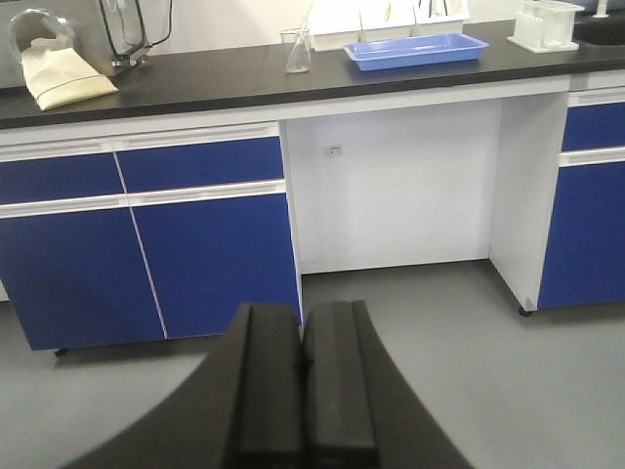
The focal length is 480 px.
Give me the range from the camera to pixel (x=229, y=48).
A) 1.70 metres
B) 0.81 metres
A)
Quick sanity check: pixel (x=509, y=359) more than 0.5 metres out from the camera?
A) Yes
B) No
A)
How far does pixel (x=295, y=271) lie from the point of view of this shot?
A) 1.29 metres
B) 0.87 metres
A)
